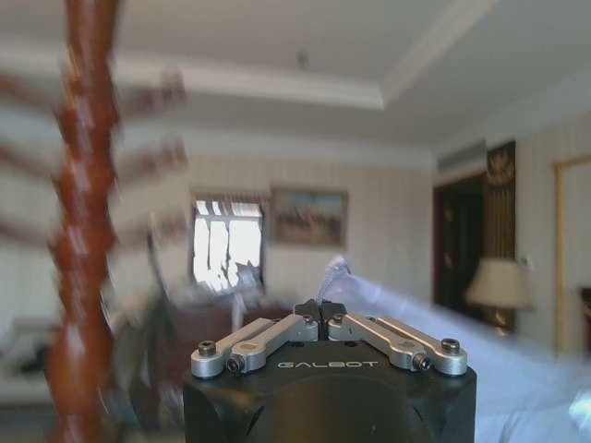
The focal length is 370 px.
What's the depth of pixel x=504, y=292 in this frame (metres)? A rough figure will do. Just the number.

2.5

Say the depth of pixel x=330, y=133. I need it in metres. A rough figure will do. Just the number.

3.6

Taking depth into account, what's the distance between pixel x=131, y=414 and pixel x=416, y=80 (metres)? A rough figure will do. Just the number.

3.2

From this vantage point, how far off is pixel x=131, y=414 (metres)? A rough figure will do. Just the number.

2.7

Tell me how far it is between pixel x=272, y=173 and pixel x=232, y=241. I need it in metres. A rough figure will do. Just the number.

0.8

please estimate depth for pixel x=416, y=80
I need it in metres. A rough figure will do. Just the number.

2.4

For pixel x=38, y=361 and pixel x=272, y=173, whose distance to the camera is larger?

pixel x=272, y=173

